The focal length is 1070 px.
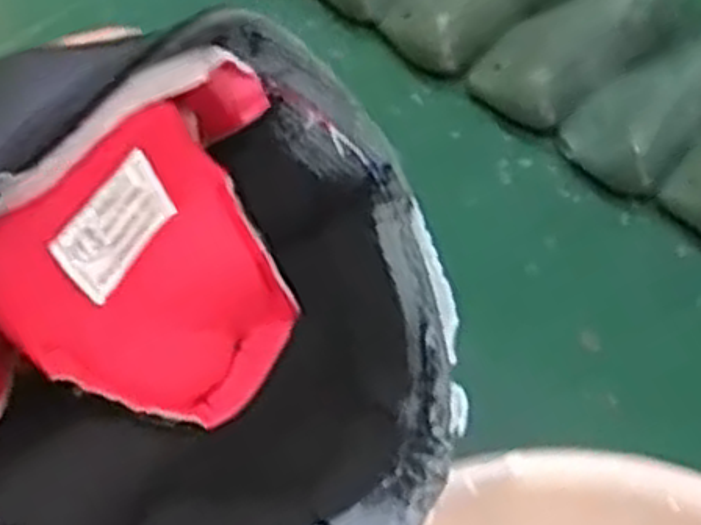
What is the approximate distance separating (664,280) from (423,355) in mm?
390

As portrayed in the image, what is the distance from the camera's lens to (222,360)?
316 mm

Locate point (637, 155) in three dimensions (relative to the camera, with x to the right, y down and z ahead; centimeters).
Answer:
(19.2, -7.2, 70.4)

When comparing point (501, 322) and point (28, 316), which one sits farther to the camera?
point (501, 322)

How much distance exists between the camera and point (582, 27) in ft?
2.461

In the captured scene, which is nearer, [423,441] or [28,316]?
[28,316]

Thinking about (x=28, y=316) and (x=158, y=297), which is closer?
(x=28, y=316)

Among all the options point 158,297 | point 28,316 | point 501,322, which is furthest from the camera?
point 501,322

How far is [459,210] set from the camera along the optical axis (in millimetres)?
713

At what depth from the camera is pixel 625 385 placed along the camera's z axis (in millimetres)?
630

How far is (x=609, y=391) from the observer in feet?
2.056

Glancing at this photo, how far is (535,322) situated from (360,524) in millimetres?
350

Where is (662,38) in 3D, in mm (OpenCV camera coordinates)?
(230, -165, 773)

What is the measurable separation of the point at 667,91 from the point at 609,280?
0.457 feet

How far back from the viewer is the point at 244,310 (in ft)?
1.051

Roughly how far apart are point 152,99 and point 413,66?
1.791 ft

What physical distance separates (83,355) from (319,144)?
0.291 ft

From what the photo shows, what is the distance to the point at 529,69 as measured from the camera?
0.743 meters

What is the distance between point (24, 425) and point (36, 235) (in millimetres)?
55

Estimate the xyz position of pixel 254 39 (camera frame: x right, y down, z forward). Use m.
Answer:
(-0.026, -0.060, 0.292)

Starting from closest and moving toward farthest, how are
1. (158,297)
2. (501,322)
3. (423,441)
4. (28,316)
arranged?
(28,316) → (158,297) → (423,441) → (501,322)

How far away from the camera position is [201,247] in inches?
12.18

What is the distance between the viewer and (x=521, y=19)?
80.6cm
